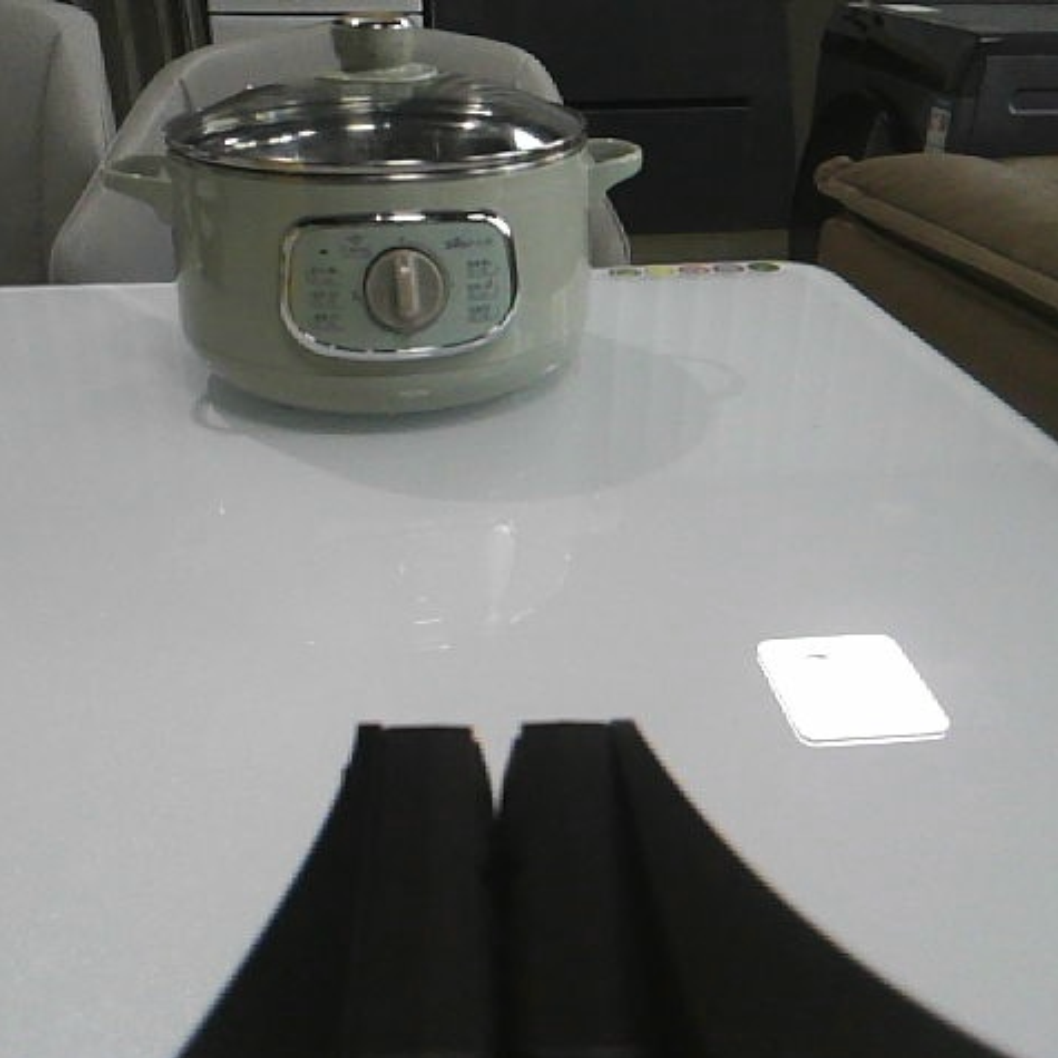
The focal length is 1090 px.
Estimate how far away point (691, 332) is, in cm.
75.1
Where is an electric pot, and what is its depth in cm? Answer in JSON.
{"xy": [375, 217], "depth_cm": 53.4}
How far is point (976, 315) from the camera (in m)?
1.325
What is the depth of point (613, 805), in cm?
10.3
